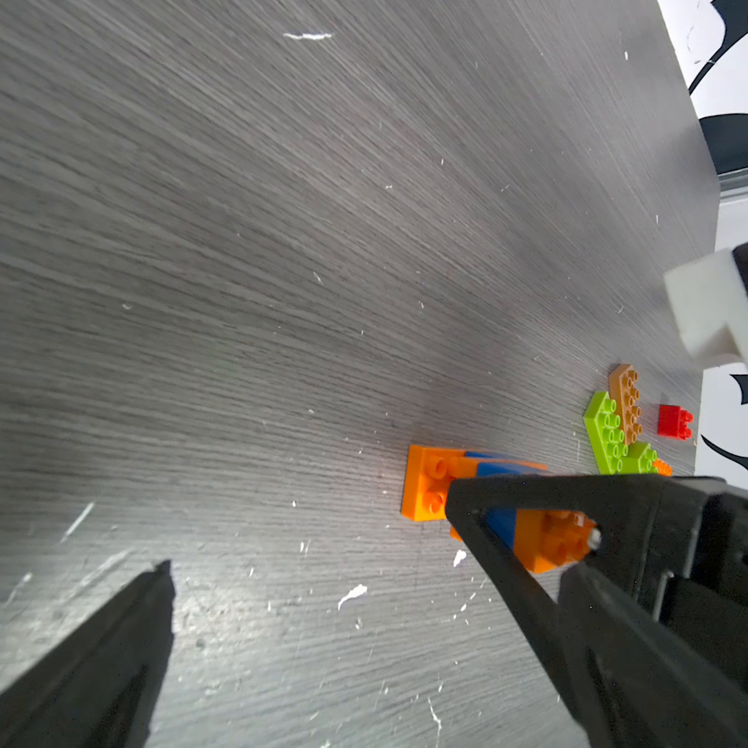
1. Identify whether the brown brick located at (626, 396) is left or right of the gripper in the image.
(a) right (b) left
a
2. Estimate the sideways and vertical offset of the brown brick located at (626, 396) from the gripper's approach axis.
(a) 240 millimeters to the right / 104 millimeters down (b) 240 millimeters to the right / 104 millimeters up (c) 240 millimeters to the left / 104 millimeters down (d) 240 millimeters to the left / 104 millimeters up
a
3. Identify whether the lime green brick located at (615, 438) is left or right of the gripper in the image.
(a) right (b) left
a
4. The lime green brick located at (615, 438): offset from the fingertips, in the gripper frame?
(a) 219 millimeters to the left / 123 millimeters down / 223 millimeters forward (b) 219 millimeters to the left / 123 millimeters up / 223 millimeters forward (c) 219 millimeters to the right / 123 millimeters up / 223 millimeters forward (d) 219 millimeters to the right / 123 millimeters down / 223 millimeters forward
d
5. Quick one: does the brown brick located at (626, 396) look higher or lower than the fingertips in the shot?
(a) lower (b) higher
b
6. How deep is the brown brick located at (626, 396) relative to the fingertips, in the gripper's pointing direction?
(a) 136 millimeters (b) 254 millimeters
b
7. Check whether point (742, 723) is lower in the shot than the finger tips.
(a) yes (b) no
a
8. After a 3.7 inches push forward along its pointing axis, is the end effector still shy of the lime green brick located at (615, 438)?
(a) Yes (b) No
a
